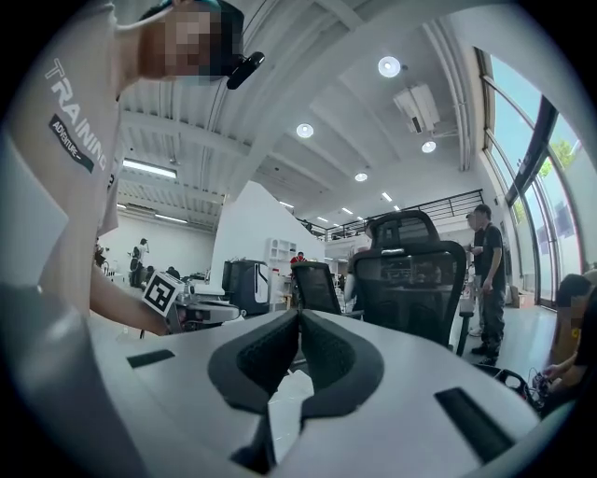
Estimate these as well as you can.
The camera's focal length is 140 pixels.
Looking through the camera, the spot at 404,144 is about 3.99 m away.
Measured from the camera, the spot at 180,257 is 3.76 m away.
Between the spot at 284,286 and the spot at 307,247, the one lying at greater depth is the spot at 307,247.
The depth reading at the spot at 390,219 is 0.53 m.
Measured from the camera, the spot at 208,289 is 1.98 m away.
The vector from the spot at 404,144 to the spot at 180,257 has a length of 8.87 m.
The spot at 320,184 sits 6.82 m from the camera.
